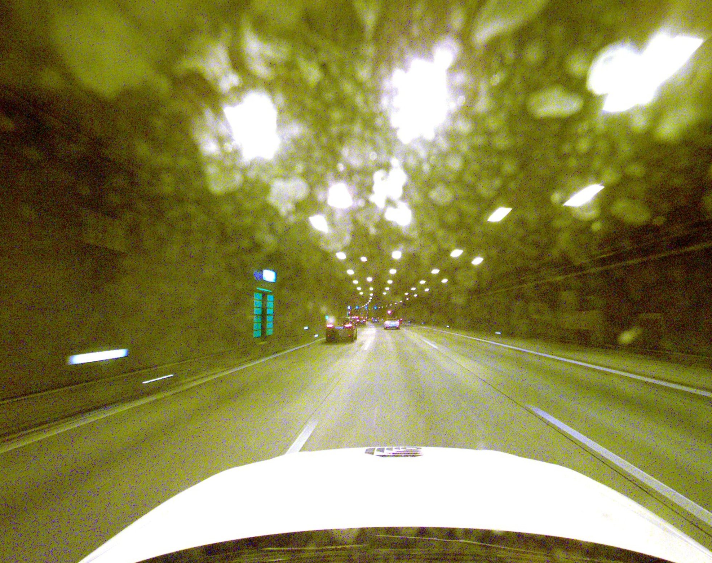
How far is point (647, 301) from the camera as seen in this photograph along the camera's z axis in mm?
12226

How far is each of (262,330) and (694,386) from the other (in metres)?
17.0

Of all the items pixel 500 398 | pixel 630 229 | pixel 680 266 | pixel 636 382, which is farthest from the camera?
pixel 630 229

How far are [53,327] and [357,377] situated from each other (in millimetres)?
6103

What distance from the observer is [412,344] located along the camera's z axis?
1908cm

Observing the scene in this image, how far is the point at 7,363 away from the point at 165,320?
4.14 meters

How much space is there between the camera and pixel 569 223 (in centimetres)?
1245

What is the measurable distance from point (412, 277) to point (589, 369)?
23.2m

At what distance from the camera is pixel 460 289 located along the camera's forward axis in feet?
133

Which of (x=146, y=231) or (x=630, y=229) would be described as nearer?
(x=146, y=231)

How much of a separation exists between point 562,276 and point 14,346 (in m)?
20.7

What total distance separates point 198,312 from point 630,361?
14.0 m

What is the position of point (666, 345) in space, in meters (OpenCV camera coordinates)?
(10.95, 2.19, 11.19)

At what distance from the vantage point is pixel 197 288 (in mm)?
12014

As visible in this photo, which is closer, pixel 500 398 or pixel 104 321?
pixel 500 398

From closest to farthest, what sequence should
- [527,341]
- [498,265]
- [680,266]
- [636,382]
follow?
[636,382] → [680,266] → [527,341] → [498,265]

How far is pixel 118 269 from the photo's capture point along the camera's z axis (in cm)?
874

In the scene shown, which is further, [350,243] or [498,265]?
[498,265]

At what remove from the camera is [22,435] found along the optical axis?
4982 millimetres

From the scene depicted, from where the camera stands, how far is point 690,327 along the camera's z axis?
33.6 ft

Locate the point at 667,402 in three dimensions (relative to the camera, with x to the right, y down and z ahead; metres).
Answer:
(5.28, 2.00, 5.29)

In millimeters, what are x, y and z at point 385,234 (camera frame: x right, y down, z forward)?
(1384, -1997, 15546)

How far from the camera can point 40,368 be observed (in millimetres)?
6814
